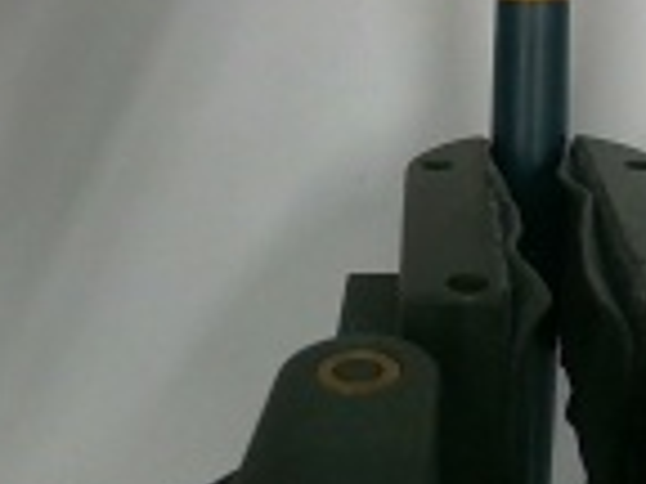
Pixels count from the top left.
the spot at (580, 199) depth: 9 centimeters.
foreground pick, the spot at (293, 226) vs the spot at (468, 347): The spot at (468, 347).
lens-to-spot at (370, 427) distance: 7 centimeters.
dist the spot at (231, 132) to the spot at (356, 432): 6 centimeters.
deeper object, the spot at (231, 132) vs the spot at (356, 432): The spot at (231, 132).
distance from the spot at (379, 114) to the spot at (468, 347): 5 centimeters.
